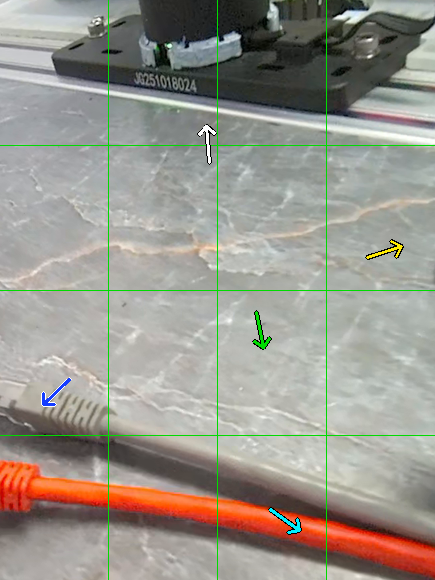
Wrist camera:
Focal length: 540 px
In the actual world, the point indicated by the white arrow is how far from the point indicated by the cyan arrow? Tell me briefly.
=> roughly 8.5 inches
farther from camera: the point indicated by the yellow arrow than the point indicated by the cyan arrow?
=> yes
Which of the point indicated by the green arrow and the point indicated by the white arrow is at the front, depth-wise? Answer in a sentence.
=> Pretty sure it's the point indicated by the green arrow.
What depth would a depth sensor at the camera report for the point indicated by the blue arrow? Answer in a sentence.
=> It's about 5.5 inches away.
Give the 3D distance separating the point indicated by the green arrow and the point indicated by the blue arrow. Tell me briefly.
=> About 2.3 inches.
